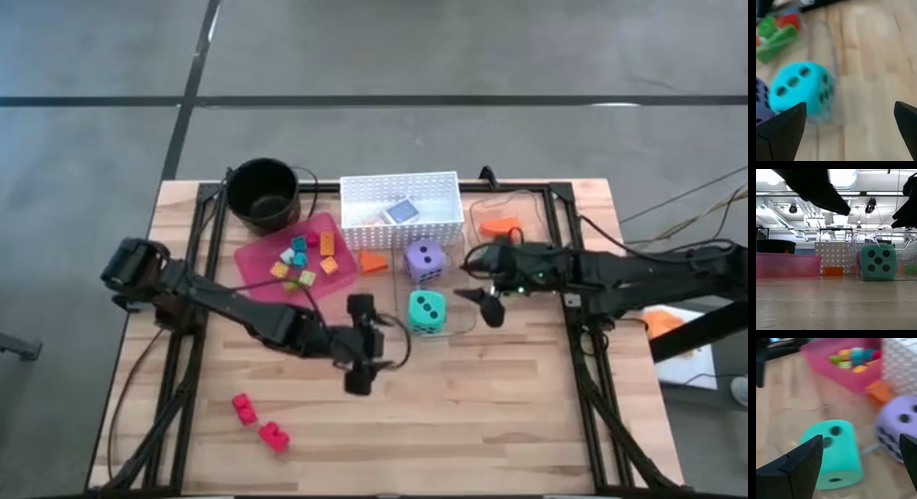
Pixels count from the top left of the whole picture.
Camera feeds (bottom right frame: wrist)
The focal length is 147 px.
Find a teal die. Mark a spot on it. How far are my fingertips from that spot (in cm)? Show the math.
Where the fingertips would meet: at (865, 442), depth ≈ 10.9 cm
Teal die: at (836, 452), depth ≈ 19.0 cm
Forward = object depth - fingertip depth = 19.0 - 10.9 = 8.1 cm
Right of the fingertips ≈ -3.0 cm
Down from the fingertips ≈ 2.6 cm
Total distance = √(forward² + right² + down²) = √(8.1² + (-3.0)² + 2.6²) = 9.0 cm
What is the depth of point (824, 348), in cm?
50.2
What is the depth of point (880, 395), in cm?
33.5
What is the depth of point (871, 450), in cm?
27.4
